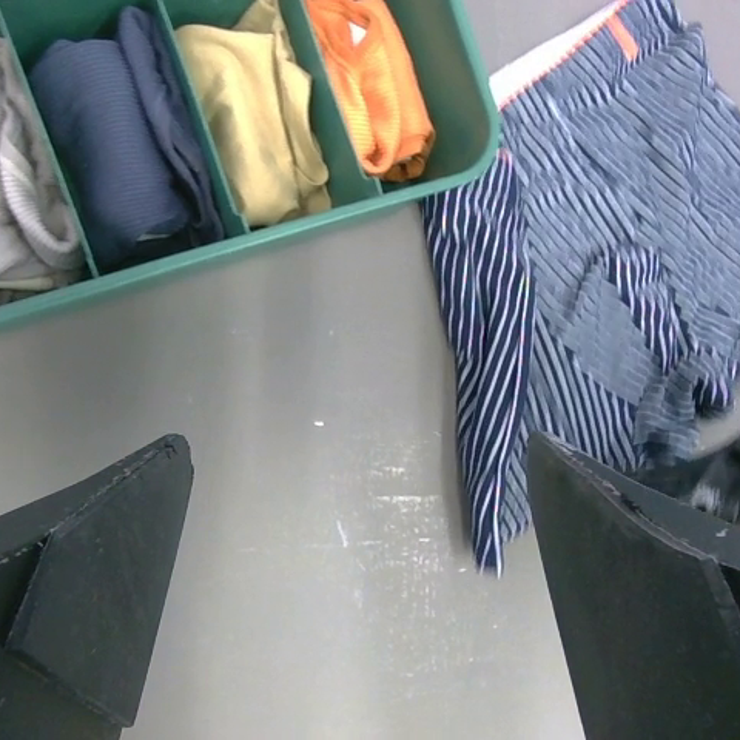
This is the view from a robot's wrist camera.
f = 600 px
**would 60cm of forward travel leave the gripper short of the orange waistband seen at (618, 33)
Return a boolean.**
False

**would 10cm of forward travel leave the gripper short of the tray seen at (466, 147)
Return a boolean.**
True

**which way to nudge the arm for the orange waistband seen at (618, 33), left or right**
right

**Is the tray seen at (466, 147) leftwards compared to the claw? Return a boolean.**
False

